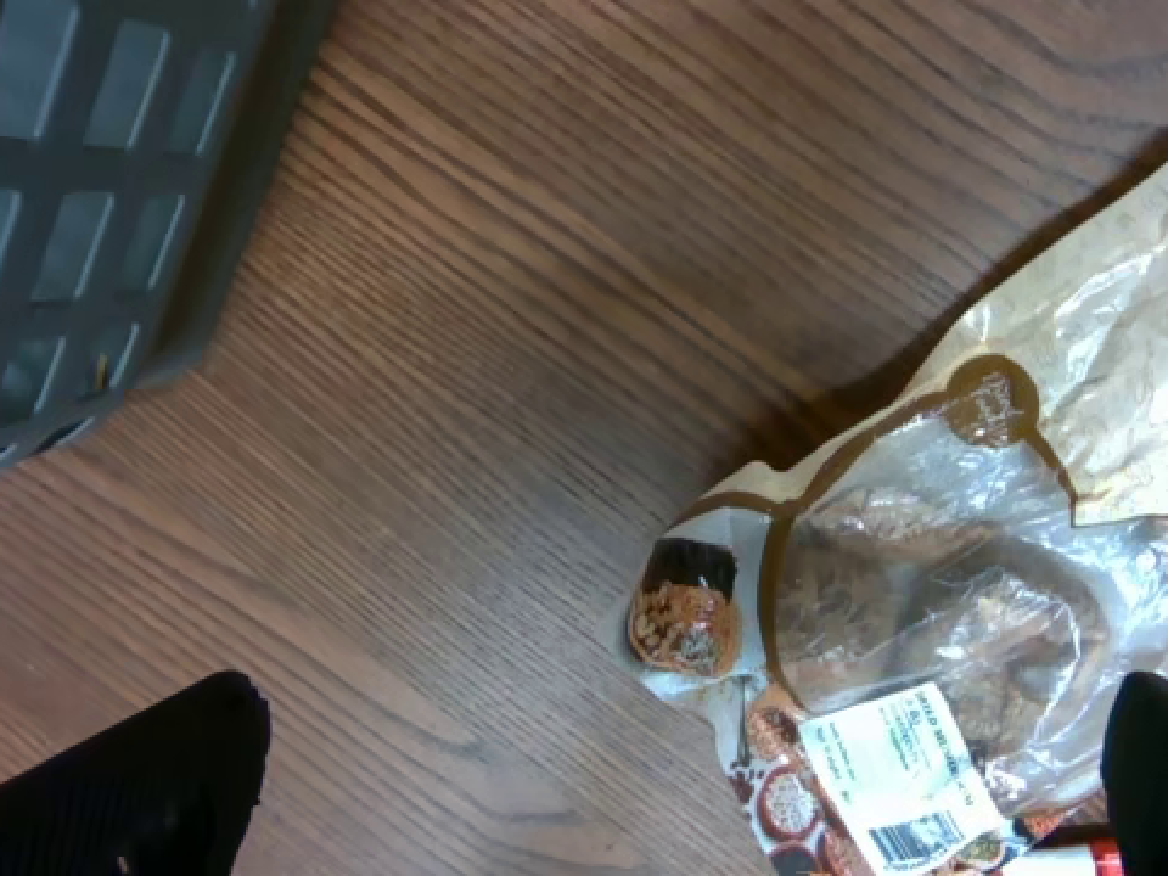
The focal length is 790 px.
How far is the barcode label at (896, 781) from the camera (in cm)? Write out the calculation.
Actual size ≈ 3.9 cm
Endpoints: (837, 811), (965, 747)
Size in the image = sqrt((965 - 837)^2 + (811 - 747)^2) = 143 px
Depth = focal length * actual size / size in the image = 790 * 3.9 / 143 = 21.5 cm
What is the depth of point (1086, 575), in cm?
19.2
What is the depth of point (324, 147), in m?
0.232
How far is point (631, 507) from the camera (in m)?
0.236
